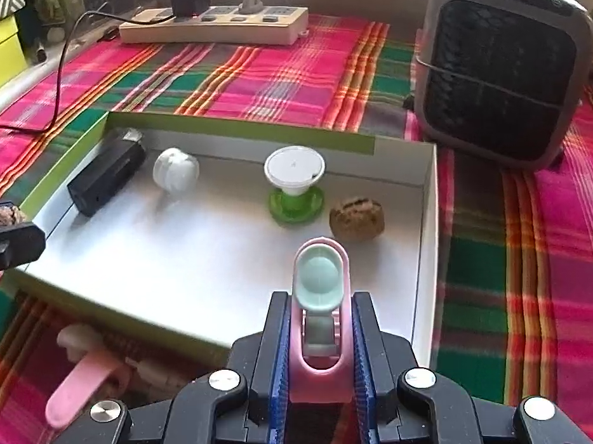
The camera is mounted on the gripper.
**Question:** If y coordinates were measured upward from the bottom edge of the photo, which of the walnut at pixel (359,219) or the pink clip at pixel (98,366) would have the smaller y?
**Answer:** The pink clip.

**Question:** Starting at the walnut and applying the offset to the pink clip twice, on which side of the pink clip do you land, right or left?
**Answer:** Left.

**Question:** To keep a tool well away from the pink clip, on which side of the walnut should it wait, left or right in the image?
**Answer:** Right.

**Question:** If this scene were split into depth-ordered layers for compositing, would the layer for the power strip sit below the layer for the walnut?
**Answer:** Yes.

